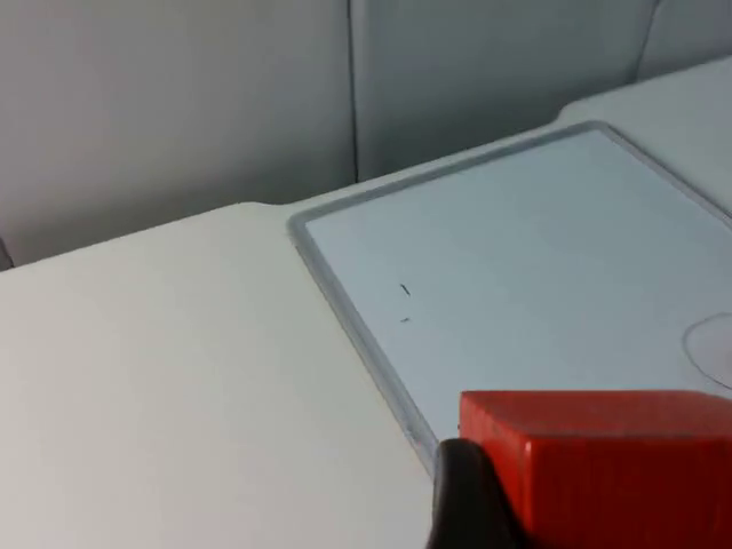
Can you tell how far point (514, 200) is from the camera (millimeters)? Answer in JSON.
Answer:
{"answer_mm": 742}
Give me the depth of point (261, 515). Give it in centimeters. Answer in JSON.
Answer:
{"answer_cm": 50.5}
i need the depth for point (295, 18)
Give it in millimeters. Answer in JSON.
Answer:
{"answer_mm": 715}
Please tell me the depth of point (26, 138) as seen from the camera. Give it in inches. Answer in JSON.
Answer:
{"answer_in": 27.5}
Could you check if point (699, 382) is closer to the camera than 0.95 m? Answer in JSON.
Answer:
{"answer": true}
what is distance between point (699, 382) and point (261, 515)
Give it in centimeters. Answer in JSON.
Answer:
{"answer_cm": 35.4}
